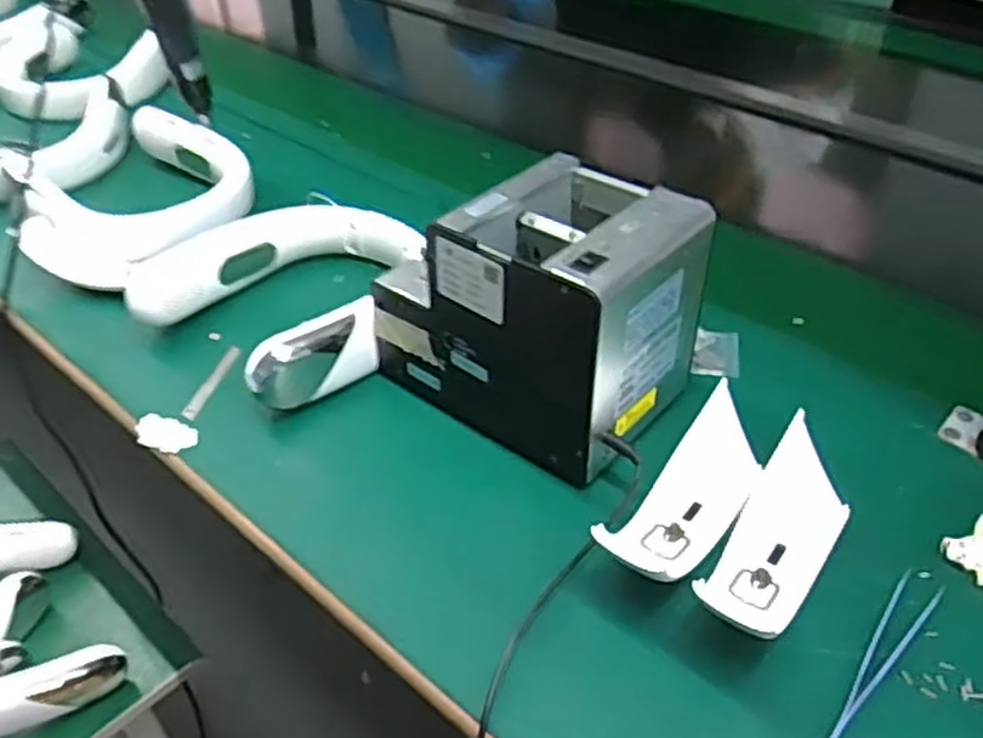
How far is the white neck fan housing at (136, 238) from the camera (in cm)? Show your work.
Endpoints: (30, 260), (228, 138)
Actual span ≈ 21.5 cm
Span in the image = √((228 − 30)² + (260 − 138)²) = 233 px
Focal length ≈ 830 px
Distance = focal length × actual span / span in the image = 830 × 21.5 / 233 = 76.6 cm
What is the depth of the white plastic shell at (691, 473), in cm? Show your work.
Endpoints: (728, 381), (592, 537)
Actual span ≈ 12.4 cm
Span in the image = √((728 − 592)² + (537 − 381)²) = 207 px
Distance = focal length × actual span / span in the image = 830 × 12.4 / 207 = 49.7 cm
